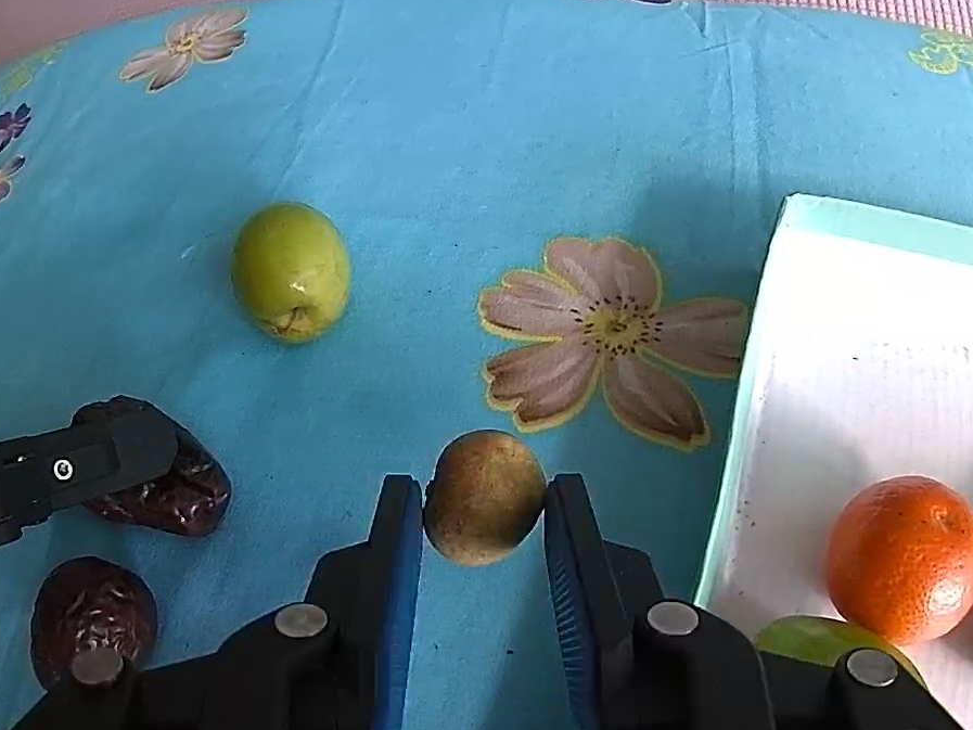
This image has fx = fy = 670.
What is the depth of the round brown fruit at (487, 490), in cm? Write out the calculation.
Real span ≈ 2.6 cm
Endpoints: (466, 564), (504, 433)
Span in the image = √((504 - 466)² + (564 - 433)²) = 136 px
Depth = focal length × real span / span in the image = 670 × 2.6 / 136 = 12.8 cm
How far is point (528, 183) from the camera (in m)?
0.232
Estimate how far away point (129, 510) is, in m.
0.159
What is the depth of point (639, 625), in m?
0.077
